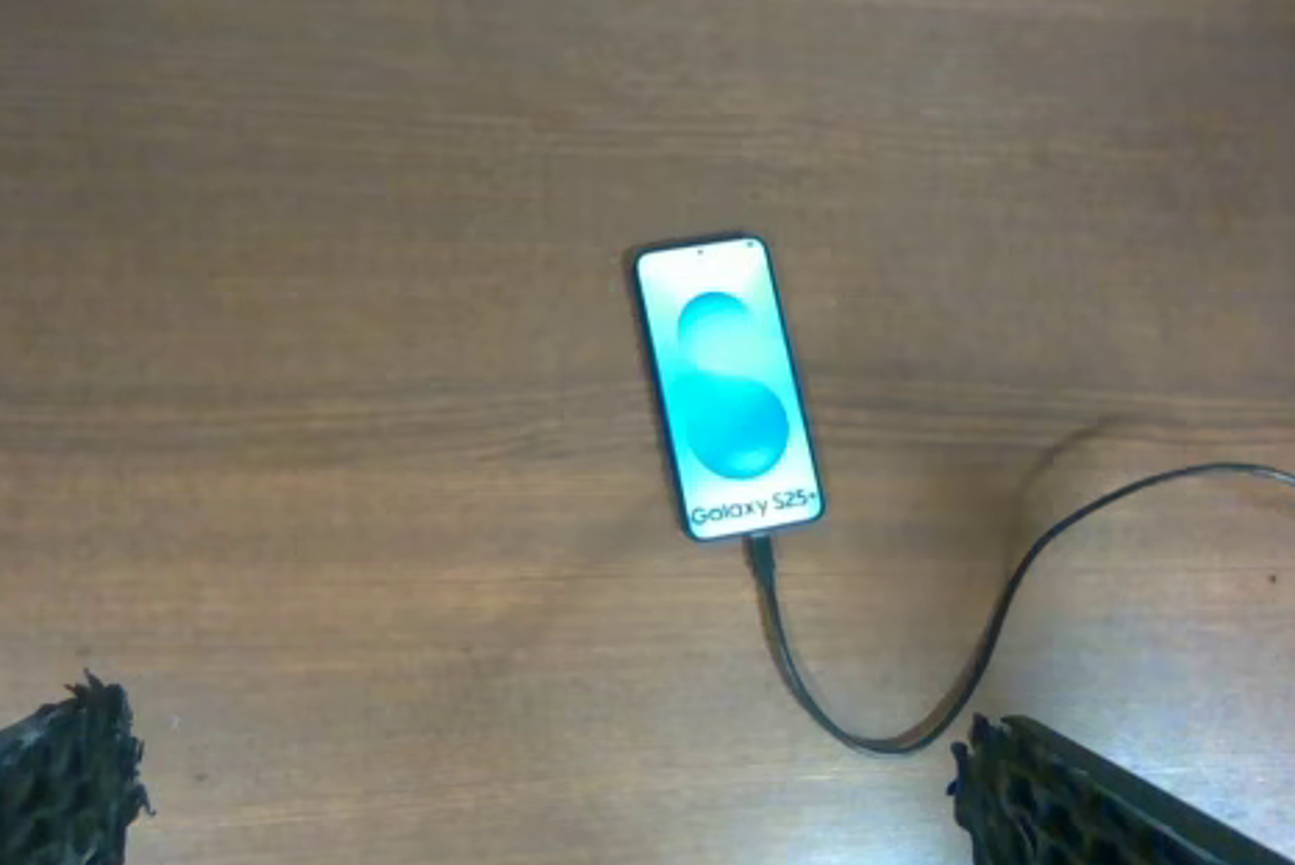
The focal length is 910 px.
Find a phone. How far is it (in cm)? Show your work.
Location: (704, 282)
Endpoints: (696, 239), (757, 530)
Apparent size = √((757 - 696)² + (530 - 239)²) = 297 px
Real size ≈ 16.1 cm
Distance from the camera = focal length · real size / apparent size = 910 · 16.1 / 297 = 49.3 cm
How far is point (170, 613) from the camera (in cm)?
43.9
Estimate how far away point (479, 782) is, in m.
0.443
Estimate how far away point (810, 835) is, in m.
0.458
